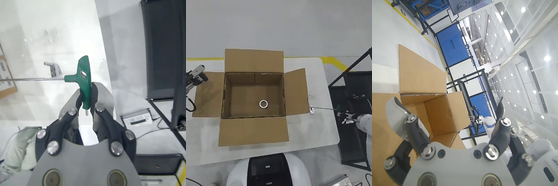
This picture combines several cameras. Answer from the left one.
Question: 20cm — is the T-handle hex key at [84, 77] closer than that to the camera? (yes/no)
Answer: yes

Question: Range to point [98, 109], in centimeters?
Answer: That's 8.6cm.

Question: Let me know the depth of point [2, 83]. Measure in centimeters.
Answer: 25.0cm, roughly.

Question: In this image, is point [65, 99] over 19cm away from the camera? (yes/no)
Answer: yes

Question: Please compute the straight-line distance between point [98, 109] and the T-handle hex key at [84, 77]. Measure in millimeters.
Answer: Around 47mm.

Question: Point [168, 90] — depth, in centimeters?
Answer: Roughly 71.2cm from the viewpoint.

